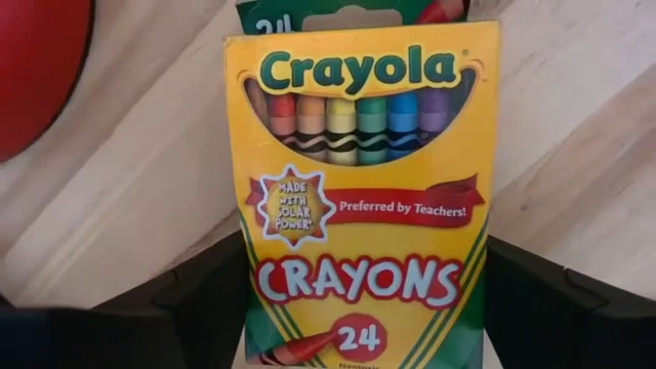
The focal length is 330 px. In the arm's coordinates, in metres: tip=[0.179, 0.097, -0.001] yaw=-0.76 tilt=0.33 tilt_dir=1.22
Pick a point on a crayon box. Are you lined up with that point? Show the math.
Crayon box: pixel (363, 106)
Going straight down, the gripper lands at: (361, 245)
Gap right in the image ≈ 0.001 m
Gap up in the image ≈ 0.040 m
Image right, in the arm's axes = (cos(yaw), sin(yaw)) = (cos(-0.76), sin(-0.76)) = (0.725, -0.689)
Image up, in the arm's axes = (-sin(yaw), cos(yaw)) = (0.689, 0.725)
Move = gap right × image right + gap up × image up = 0.001 × (0.725, -0.689) + 0.040 × (0.689, 0.725) = (0.028, 0.028) m
Target = tip + move = (0.179, 0.097) + (0.028, 0.028) = (0.207, 0.125) m
Length of the move = √(0.028² + 0.028²) = 0.040 m
Lined up (within 0.02 m)? 0.040 ≥ 0.02, so no
